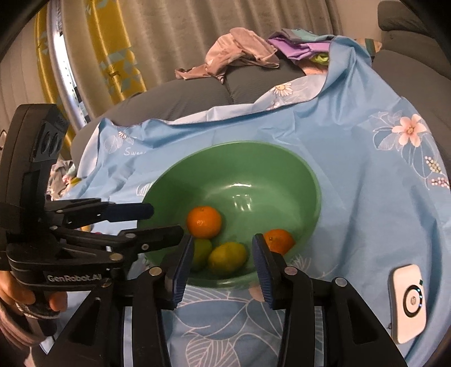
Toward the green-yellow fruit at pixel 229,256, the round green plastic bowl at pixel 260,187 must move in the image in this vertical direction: down.
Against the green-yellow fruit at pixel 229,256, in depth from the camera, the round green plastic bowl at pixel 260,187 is farther.
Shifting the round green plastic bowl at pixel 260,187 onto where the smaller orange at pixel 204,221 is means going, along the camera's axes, 8.1 centimeters to the left, 4.3 centimeters down and 5.0 centimeters back.
